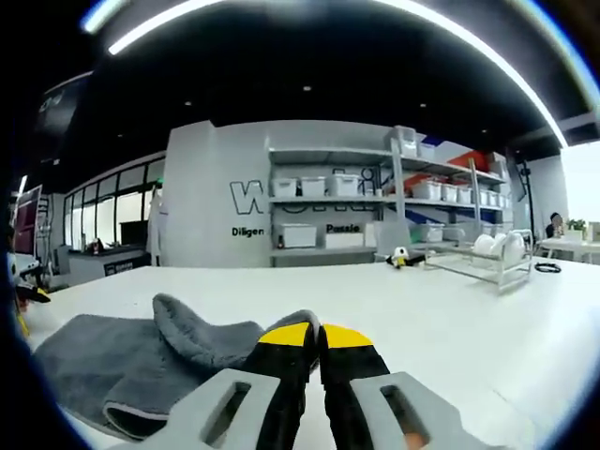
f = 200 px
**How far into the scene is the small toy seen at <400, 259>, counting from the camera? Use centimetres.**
About 79.2 cm.

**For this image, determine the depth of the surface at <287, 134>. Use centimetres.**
About 263.1 cm.

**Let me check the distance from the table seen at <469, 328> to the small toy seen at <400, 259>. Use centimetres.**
Looks like 54.7 cm.

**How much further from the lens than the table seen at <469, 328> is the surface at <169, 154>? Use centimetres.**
It's 199.3 cm farther away.

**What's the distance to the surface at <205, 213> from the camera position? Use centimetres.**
Roughly 246.9 cm.

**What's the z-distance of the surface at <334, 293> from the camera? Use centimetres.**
57.1 cm from the camera.

